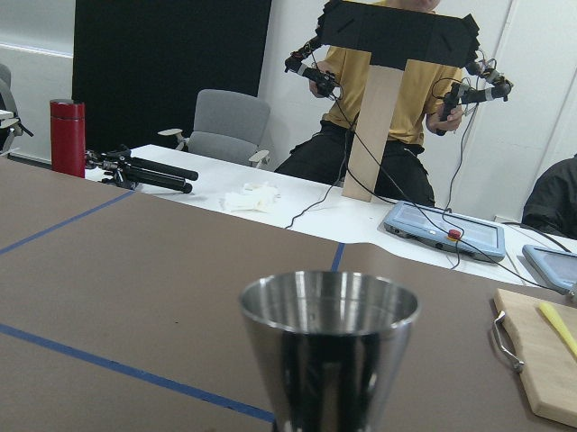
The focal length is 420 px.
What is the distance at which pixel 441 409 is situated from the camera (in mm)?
397

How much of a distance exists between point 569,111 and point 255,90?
1.713 metres

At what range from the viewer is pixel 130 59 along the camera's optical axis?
2.477 m

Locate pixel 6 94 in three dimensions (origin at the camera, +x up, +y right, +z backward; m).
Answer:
(0.596, -1.349, -1.992)

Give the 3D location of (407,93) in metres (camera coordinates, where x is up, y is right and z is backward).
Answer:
(0.475, 0.446, -1.586)

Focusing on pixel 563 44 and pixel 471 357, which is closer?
pixel 471 357

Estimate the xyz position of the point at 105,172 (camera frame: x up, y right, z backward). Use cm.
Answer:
(11.1, -44.2, -101.2)

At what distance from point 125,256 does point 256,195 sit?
59.9cm

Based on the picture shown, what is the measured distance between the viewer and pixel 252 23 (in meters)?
2.303

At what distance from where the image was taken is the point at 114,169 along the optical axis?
98.0cm

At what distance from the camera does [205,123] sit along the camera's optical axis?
238.9 centimetres

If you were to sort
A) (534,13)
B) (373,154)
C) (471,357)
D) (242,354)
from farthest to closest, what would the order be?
(534,13) > (373,154) > (471,357) > (242,354)

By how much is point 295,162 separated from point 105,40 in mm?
1660

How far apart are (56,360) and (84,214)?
333mm

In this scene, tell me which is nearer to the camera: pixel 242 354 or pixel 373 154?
pixel 242 354

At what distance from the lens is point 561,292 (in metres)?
0.888

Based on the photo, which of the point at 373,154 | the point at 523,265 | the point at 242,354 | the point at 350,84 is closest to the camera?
the point at 242,354

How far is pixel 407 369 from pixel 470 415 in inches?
2.82

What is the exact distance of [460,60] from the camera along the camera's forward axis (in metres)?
1.117

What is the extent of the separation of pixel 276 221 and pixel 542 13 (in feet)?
6.593

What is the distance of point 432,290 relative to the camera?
0.614 meters

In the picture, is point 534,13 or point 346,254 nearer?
point 346,254

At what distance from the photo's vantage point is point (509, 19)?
7.054 feet
